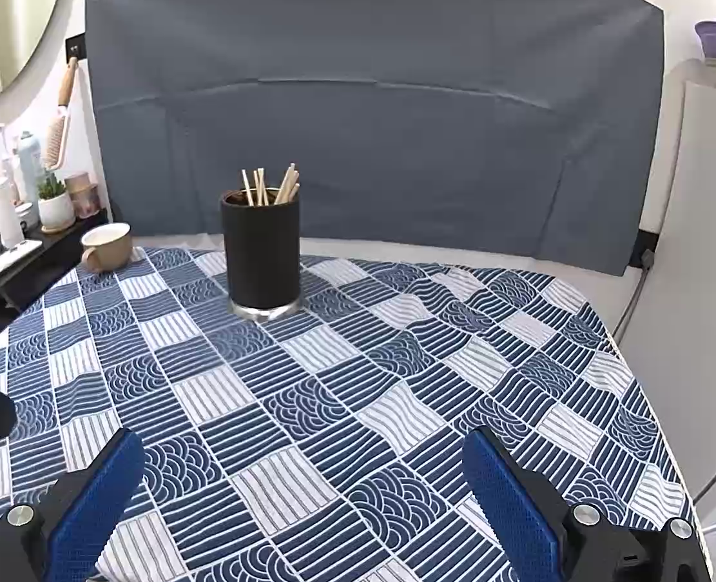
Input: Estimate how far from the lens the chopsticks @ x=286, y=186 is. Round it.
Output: About 20 in.
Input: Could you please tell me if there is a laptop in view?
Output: No, there isn't.
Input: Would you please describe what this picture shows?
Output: A gripper with blue pads reaches over a table with a blue and white patterned cloth, on which stand a black container of thin wooden sticks and a light brown cup, with a grey cloth hanging behind.
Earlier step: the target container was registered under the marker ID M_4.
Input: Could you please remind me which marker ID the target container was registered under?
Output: M_4
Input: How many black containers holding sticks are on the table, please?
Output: One
